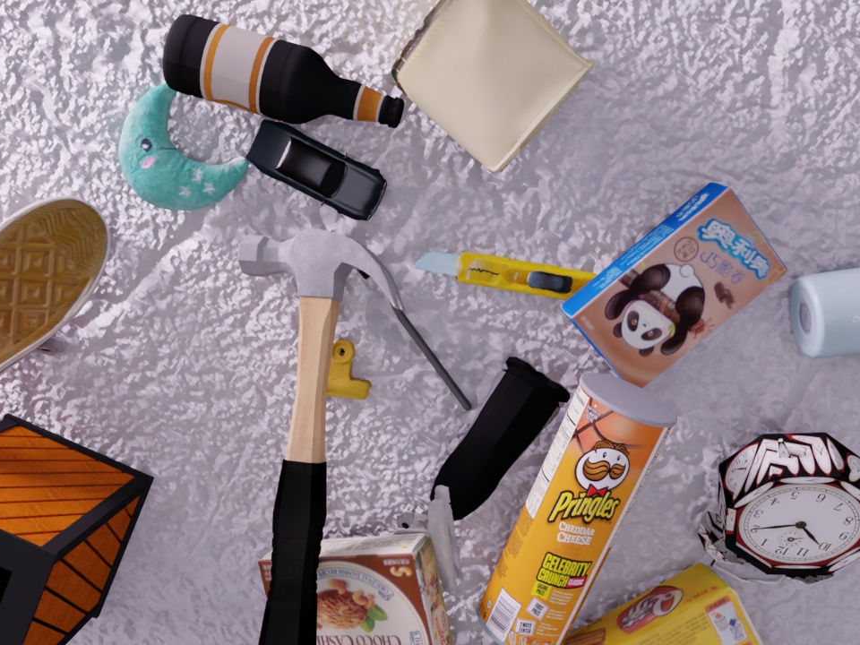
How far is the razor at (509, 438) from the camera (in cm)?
66.0
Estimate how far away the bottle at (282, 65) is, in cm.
63.4
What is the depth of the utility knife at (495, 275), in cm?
66.4
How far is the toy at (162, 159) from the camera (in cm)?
66.3
